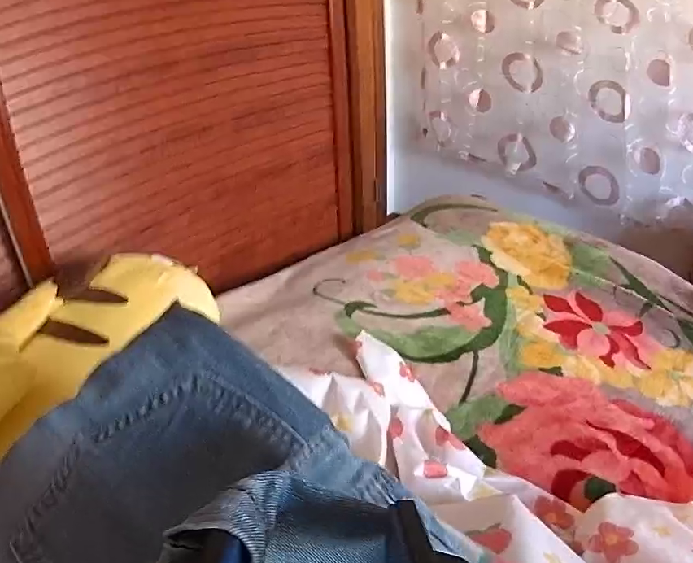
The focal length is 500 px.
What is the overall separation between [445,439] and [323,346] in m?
0.217

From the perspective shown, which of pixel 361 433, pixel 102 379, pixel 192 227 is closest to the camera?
pixel 102 379

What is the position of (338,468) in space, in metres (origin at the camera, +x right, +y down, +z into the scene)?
(-0.003, 0.070, 0.179)

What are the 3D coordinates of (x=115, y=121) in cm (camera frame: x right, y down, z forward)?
(-32.5, -24.7, 65.5)

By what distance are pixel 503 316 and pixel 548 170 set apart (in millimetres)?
1082

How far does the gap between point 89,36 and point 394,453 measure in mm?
674

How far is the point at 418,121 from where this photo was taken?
1.971m

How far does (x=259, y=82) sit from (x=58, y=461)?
773mm

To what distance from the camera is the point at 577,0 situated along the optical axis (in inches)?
52.89

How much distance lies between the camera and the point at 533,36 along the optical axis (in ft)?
4.927

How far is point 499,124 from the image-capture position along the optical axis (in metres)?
1.746

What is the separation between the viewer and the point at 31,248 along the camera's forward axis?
60.0 centimetres

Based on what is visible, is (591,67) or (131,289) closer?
(131,289)

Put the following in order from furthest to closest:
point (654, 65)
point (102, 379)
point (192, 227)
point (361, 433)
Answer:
1. point (654, 65)
2. point (192, 227)
3. point (361, 433)
4. point (102, 379)

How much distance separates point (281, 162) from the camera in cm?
94.9

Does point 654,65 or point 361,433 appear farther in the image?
point 654,65

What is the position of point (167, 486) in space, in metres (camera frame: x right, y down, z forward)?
(-0.080, 0.089, 0.200)

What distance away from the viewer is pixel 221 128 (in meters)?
0.812

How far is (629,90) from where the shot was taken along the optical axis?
54.06 inches

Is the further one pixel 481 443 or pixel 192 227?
pixel 192 227

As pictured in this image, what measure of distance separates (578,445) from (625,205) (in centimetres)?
125.9

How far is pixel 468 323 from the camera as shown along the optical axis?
2.635ft

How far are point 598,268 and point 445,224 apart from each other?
0.344m
